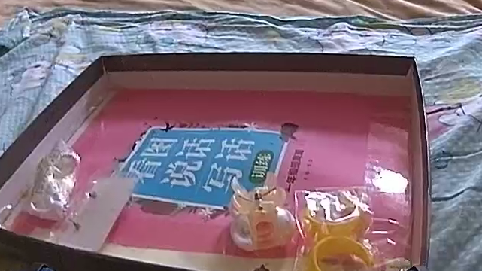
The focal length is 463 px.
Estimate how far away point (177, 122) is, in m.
0.399
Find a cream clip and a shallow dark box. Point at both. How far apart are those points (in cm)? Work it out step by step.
Cream clip: pixel (260, 220), depth ≈ 26.5 cm
Shallow dark box: pixel (421, 180), depth ≈ 26.7 cm
Offset across the image ≈ 10.3 cm
Depth offset = 26.7 - 26.5 = 0.2 cm
Total distance = sqrt(offset across the image^2 + depth offset^2) = sqrt(10.3^2 + 0.2^2) = 10.3 cm
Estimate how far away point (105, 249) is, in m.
0.295
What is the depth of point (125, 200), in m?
0.310
